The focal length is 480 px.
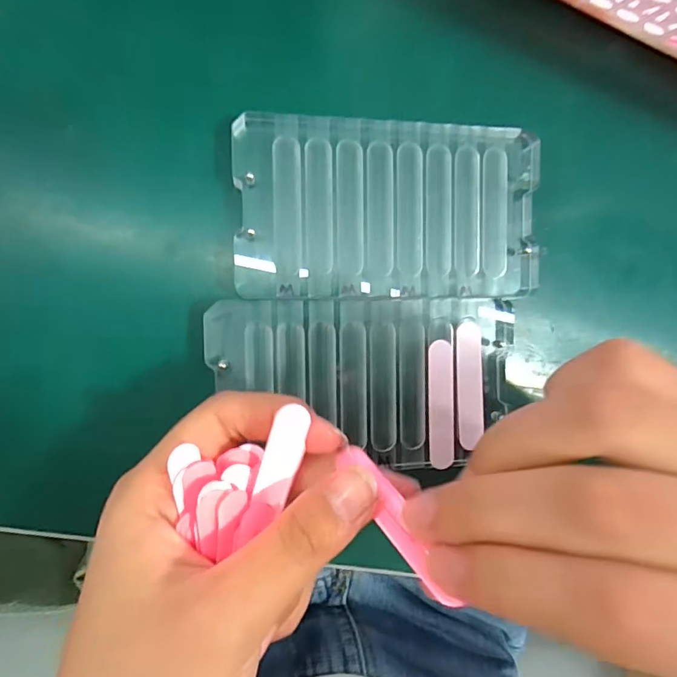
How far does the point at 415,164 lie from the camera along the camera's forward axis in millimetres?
185

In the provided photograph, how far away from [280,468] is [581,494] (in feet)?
0.259

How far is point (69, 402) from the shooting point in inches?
6.92

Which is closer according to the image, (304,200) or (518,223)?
(304,200)

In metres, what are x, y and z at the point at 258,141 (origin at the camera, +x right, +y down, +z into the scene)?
(-0.031, -0.076, 0.183)

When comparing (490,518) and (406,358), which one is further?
(406,358)

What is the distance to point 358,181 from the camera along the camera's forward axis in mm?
181

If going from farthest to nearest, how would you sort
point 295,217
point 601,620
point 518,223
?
point 518,223 → point 295,217 → point 601,620

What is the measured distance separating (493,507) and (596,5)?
20.3cm

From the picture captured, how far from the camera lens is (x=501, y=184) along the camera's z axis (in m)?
0.193

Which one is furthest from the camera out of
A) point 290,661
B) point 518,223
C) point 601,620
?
point 290,661

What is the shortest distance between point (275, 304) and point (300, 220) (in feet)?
0.108

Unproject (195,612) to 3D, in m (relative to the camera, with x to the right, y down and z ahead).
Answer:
(-0.035, 0.068, 0.117)

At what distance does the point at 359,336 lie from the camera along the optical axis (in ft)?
0.605

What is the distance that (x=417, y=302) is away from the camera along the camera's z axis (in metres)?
0.187

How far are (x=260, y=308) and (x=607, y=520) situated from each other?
0.416 ft

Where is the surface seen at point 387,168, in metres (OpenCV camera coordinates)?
(0.019, -0.066, 0.183)

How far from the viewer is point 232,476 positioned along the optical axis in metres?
0.139

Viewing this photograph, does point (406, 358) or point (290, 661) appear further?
point (290, 661)

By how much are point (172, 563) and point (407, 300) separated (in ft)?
0.392

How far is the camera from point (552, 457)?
0.107 meters

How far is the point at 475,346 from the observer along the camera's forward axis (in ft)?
0.626
